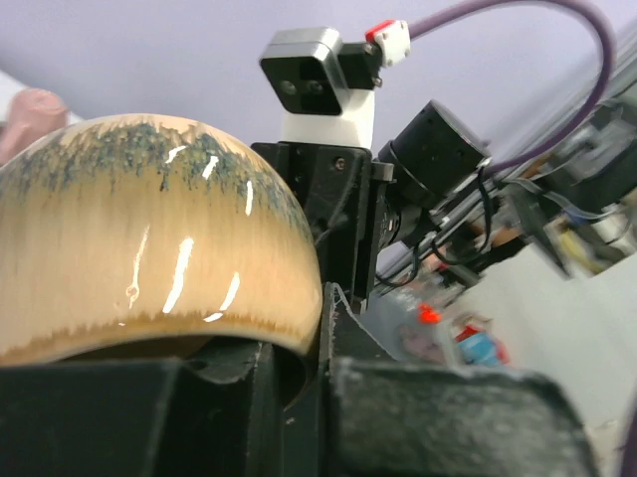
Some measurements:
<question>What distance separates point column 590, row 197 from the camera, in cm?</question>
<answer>It's about 73.0 cm away.</answer>
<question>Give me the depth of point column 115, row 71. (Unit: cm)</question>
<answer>Roughly 77.0 cm from the viewpoint.</answer>
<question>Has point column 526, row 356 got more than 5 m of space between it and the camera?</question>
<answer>no</answer>
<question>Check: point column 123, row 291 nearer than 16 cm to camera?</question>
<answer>yes</answer>
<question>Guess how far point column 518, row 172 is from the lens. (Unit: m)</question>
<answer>The depth is 0.887 m.</answer>
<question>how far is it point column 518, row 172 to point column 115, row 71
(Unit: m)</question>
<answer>roughly 0.886 m</answer>
